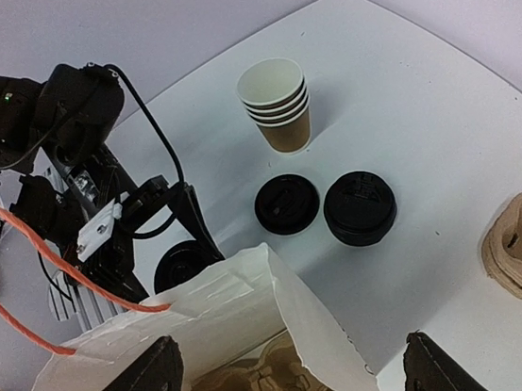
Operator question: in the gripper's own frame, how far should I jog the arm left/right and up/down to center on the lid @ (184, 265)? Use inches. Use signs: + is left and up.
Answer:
(4, -5)
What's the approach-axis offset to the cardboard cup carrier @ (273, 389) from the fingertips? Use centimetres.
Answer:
11
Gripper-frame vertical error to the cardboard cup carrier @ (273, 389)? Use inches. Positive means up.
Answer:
-9
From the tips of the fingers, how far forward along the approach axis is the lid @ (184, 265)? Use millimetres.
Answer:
196
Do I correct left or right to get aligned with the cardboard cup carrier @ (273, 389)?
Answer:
left
